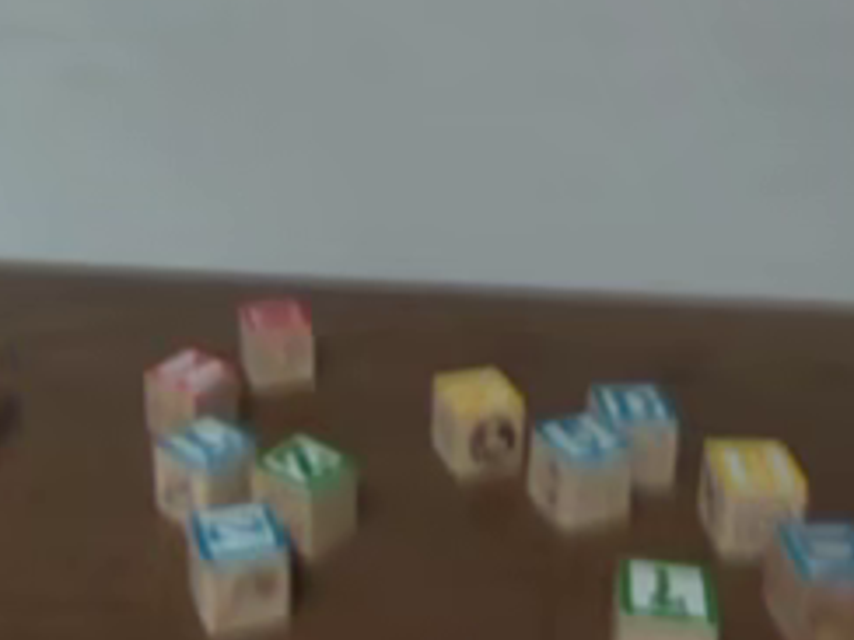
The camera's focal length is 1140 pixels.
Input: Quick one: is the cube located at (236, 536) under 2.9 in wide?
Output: Yes.
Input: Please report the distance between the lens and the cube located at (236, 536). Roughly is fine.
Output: 39 cm.
